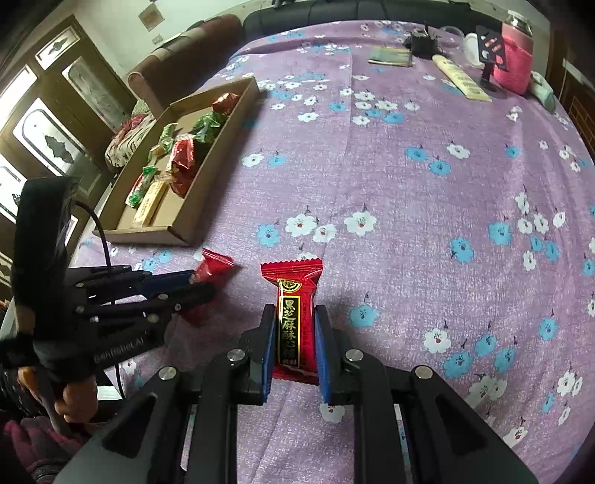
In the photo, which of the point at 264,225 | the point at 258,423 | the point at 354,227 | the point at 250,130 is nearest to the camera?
the point at 258,423

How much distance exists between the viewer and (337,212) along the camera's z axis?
0.189 metres

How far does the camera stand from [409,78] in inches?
9.77

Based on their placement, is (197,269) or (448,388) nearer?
(448,388)

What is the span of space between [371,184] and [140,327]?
205 millimetres

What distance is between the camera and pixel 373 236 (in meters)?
0.172

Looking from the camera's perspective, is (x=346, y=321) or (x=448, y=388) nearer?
(x=448, y=388)

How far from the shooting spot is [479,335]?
116mm

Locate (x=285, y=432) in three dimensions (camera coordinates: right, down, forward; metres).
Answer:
(-0.007, 0.128, 0.126)

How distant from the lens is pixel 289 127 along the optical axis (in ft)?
0.840

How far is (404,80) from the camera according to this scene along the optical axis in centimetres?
24.8

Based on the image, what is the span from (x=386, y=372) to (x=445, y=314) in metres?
0.102

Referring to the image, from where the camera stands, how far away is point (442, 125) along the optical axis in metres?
0.198

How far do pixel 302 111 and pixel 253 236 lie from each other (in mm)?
189

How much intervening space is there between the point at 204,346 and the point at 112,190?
299 millimetres

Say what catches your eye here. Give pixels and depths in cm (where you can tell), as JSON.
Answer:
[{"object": "pink knitted-sleeve jar", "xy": [515, 63]}, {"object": "purple tablecloth", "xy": [409, 223], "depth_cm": 16.7}, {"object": "cream tube", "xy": [459, 78]}, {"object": "brown sofa", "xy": [186, 56]}, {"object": "flat booklet", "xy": [391, 57]}]

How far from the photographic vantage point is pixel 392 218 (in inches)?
6.81

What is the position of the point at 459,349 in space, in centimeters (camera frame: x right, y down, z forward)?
(11.4, 6.8, 11.8)
